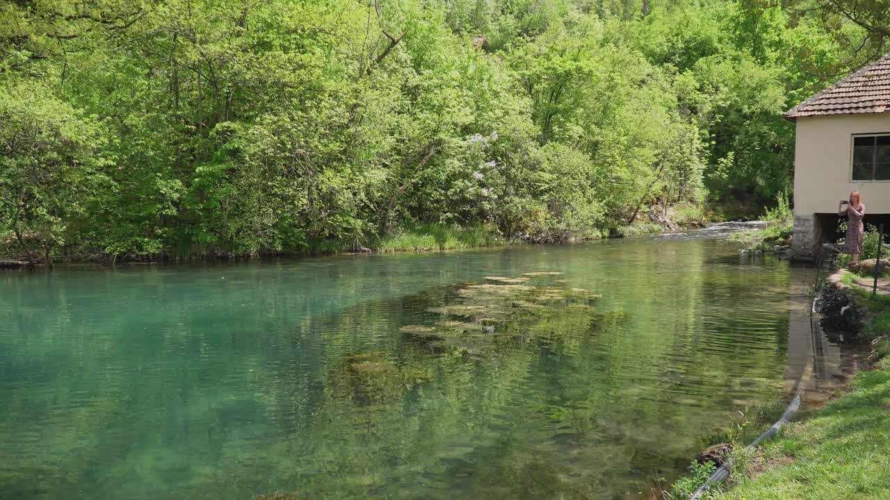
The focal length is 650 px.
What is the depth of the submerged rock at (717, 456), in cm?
615.6
